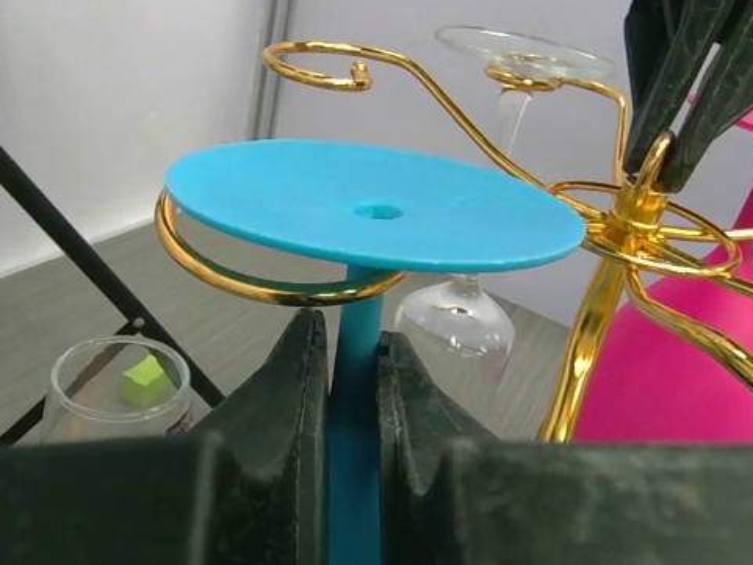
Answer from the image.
**whats the distance to the lime-green block from the gripper fingers**
About 13.1 cm.

**Follow the gripper's pointing line: does it get within 2 cm of the blue disc? Answer yes or no.**
No.

**depth of the blue disc**
About 12.3 cm.

